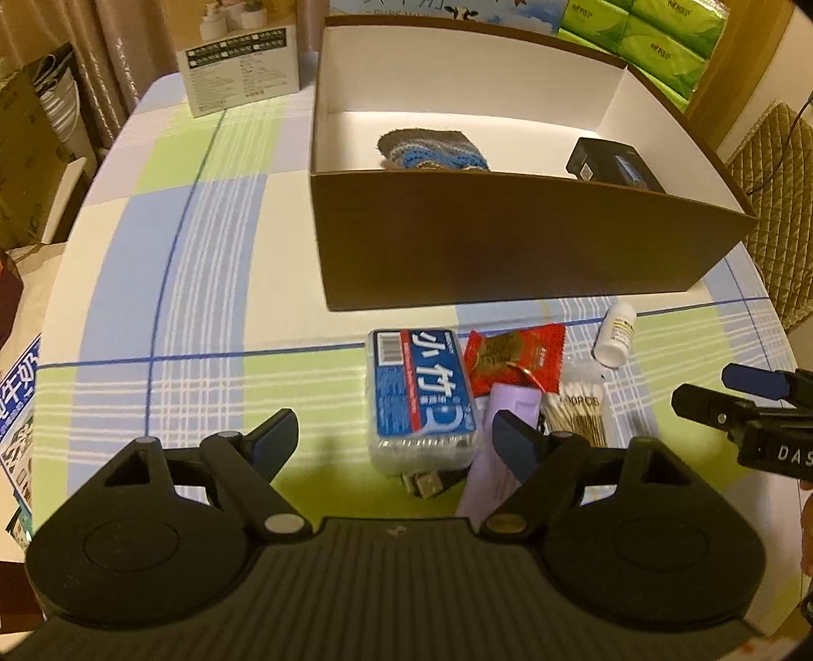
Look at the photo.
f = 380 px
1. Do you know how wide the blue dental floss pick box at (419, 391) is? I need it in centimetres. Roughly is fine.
Best guess: 5 cm.
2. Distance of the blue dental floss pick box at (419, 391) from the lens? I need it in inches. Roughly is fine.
Approximately 8 in.
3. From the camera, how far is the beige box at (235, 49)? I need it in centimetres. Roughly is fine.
Somewhere near 30 cm.
